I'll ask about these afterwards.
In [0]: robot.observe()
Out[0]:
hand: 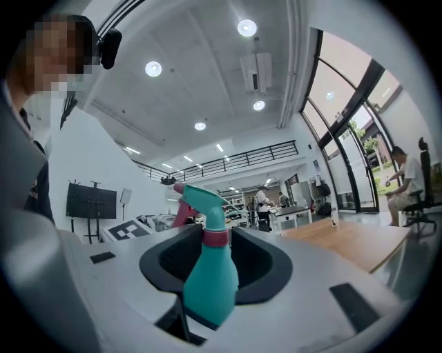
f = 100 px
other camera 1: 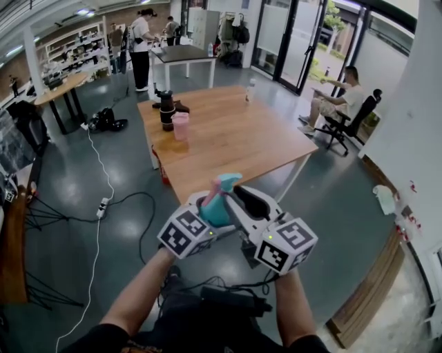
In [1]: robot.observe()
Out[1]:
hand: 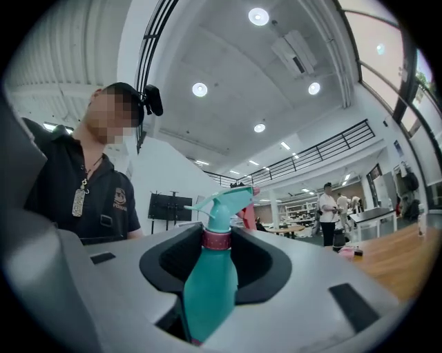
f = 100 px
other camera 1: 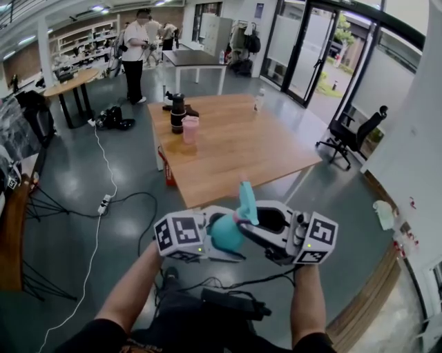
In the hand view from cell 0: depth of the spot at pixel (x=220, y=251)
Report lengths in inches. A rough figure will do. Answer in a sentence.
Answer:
It's 4 inches away.
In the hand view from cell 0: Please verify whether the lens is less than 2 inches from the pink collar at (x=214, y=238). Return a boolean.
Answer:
false
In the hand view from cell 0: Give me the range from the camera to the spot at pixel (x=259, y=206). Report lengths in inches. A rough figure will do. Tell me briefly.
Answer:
Somewhere near 106 inches.
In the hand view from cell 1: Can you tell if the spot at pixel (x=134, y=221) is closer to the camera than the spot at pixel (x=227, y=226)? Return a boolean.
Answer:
false
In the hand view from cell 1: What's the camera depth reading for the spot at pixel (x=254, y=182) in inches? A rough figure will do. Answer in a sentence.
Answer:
The depth is 227 inches.
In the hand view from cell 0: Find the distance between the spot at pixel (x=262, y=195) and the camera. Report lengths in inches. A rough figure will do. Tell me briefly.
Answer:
Around 105 inches.
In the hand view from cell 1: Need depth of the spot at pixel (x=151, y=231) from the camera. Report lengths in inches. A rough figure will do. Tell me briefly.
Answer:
Roughly 81 inches from the viewpoint.
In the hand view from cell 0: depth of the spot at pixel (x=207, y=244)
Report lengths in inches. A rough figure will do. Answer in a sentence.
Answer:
I'd say 4 inches.
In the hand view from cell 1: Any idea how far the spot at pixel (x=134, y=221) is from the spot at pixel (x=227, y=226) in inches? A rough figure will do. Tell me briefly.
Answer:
Roughly 19 inches.
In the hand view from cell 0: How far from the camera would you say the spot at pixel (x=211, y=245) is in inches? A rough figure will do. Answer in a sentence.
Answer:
The depth is 4 inches.
